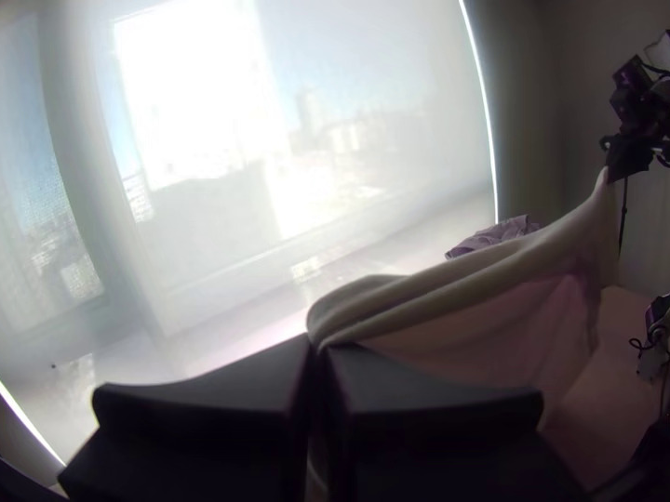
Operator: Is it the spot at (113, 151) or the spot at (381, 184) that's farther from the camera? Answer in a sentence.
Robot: Of the spot at (113, 151) and the spot at (381, 184), the one farther from the camera is the spot at (381, 184).
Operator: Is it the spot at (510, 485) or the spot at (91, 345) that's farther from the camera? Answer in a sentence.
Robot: Of the spot at (510, 485) and the spot at (91, 345), the one farther from the camera is the spot at (91, 345).
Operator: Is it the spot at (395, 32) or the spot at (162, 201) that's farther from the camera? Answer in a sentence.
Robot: Of the spot at (395, 32) and the spot at (162, 201), the one farther from the camera is the spot at (395, 32).
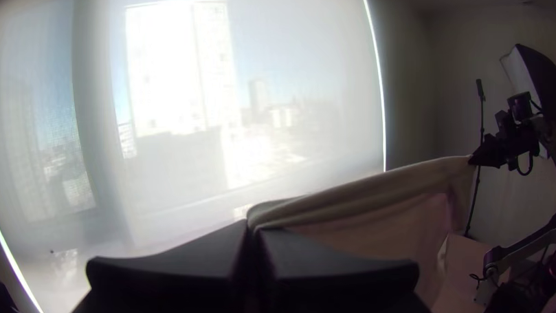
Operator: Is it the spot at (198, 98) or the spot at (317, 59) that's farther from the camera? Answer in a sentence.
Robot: Of the spot at (198, 98) and the spot at (317, 59), the one farther from the camera is the spot at (317, 59).
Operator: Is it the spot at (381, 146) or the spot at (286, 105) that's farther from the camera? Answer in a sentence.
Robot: Of the spot at (381, 146) and the spot at (286, 105), the one farther from the camera is the spot at (381, 146).
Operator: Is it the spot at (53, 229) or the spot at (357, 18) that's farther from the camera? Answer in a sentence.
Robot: Of the spot at (53, 229) and the spot at (357, 18), the one farther from the camera is the spot at (357, 18).
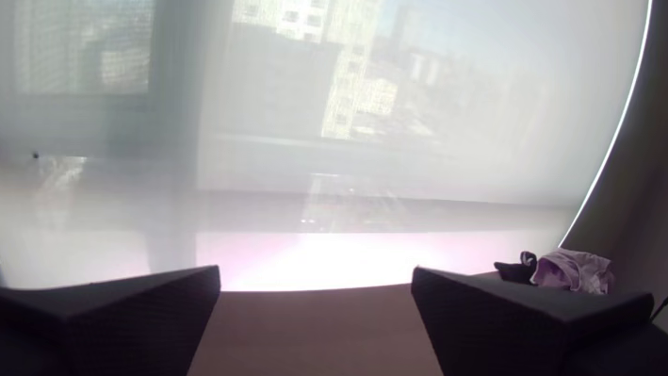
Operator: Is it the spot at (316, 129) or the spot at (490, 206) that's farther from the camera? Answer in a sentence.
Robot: Of the spot at (316, 129) and the spot at (490, 206), the one farther from the camera is the spot at (490, 206).
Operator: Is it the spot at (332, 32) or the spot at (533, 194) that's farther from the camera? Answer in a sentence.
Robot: Of the spot at (332, 32) and the spot at (533, 194), the one farther from the camera is the spot at (533, 194).
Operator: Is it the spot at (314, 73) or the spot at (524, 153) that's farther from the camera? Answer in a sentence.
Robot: Of the spot at (314, 73) and the spot at (524, 153), the one farther from the camera is the spot at (524, 153).
